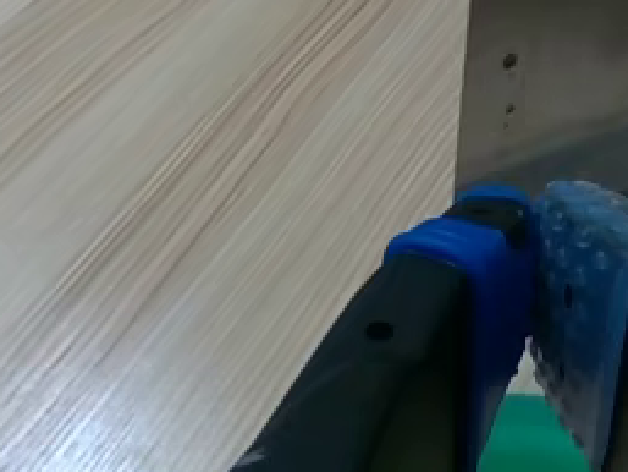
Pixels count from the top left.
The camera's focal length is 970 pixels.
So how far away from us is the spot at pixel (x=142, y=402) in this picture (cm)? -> 31.8 cm
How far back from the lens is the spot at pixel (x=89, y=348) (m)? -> 0.335 m
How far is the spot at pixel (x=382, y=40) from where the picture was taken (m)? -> 0.445 m
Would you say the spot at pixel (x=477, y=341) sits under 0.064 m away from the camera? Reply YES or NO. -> NO
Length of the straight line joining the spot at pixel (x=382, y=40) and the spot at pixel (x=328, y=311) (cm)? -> 16.2 cm
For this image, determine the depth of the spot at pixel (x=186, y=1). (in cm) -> 48.0 cm
